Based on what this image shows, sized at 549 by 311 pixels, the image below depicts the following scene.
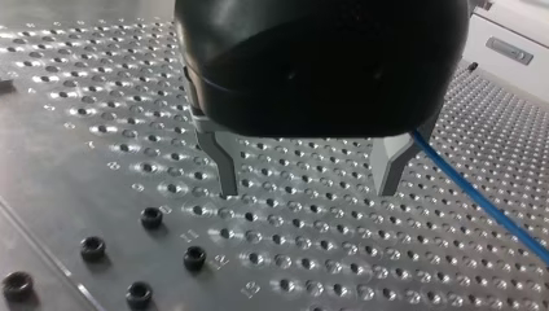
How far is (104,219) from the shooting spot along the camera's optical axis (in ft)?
0.599

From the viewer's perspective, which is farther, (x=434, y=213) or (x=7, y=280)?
(x=434, y=213)

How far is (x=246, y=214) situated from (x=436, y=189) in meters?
0.167

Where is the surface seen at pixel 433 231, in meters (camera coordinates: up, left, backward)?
(-0.042, -0.102, -0.261)

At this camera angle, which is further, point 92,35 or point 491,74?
point 491,74

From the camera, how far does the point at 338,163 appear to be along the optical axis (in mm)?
289

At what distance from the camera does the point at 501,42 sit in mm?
1030

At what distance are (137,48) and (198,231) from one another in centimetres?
19.9

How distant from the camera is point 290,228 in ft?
0.718

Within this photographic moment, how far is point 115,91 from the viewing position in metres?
0.268

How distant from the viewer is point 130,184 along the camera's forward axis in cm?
20.6

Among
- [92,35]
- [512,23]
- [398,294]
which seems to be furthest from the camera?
[512,23]

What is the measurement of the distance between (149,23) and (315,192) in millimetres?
242

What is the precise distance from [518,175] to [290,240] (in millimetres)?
281

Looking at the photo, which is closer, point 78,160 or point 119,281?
point 119,281

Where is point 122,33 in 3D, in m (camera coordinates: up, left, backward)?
(0.116, 0.135, -0.340)

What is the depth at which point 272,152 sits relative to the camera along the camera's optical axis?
0.272m

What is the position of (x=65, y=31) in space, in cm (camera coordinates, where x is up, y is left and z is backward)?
(10.6, 16.7, -30.8)

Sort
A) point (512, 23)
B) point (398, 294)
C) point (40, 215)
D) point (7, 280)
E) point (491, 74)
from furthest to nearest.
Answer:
1. point (512, 23)
2. point (491, 74)
3. point (398, 294)
4. point (40, 215)
5. point (7, 280)

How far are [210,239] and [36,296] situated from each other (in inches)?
2.95

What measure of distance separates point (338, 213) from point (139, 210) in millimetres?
118

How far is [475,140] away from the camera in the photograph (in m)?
0.416

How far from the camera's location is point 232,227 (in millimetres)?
205
